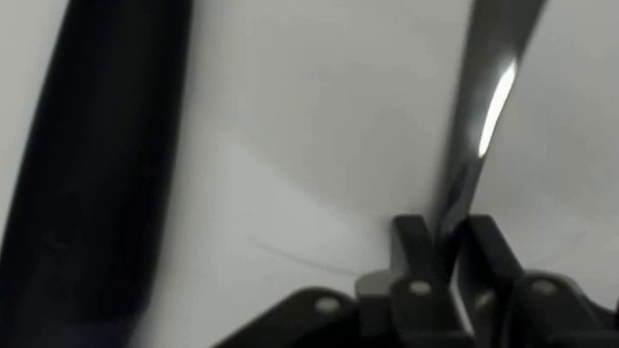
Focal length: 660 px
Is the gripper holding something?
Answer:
Yes, the gripper is holding a shiny metal object.
distance camera the surface at (x=177, y=208)
Write numbers in words.
Answer:
Seventeen centimetres.
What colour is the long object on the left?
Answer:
The long object on the left is black.
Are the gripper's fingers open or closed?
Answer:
Closed around an object
What distance separates the surface at (x=82, y=170) from the spot at (x=501, y=16)? Write numbers in words.
Answer:
Eleven centimetres.
